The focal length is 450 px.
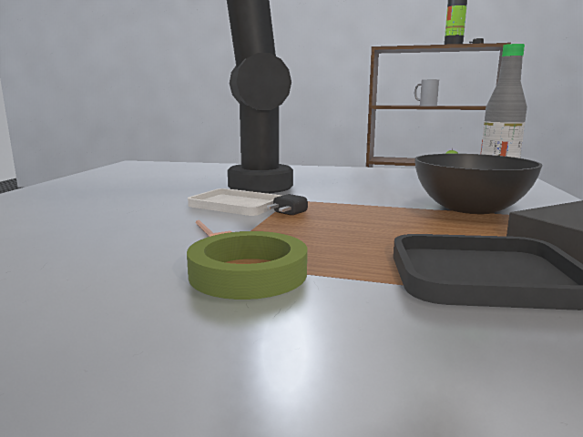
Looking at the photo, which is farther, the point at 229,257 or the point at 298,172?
the point at 298,172

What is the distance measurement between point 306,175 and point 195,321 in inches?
24.17

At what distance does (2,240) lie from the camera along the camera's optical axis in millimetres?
491

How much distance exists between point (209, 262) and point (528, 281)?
0.268 meters

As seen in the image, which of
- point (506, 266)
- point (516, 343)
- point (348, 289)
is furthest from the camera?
point (506, 266)

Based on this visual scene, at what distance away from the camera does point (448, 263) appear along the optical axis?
41.8 centimetres

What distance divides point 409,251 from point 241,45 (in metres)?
0.433

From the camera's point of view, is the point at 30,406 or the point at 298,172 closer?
the point at 30,406

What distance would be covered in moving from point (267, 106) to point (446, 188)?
0.301 meters

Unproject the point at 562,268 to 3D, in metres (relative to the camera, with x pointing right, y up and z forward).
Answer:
(0.241, -0.044, 0.398)

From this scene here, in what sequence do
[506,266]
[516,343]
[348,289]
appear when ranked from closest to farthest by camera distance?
[516,343]
[348,289]
[506,266]

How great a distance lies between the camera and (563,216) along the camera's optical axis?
47.0 cm

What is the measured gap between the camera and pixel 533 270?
401 millimetres

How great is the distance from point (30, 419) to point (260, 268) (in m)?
0.176

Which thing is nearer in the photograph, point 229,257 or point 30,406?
point 30,406

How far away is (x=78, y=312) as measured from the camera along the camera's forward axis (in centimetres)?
32.9

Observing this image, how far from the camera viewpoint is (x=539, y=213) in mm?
481

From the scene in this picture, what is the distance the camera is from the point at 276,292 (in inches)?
14.04

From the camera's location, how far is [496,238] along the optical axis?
0.449 metres

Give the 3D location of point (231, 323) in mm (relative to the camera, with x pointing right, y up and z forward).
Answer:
(-42, -74, 314)

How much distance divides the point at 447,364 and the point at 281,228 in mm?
299

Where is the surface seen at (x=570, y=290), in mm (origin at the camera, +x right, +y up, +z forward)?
(206, -53, 331)

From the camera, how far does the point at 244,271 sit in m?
0.344
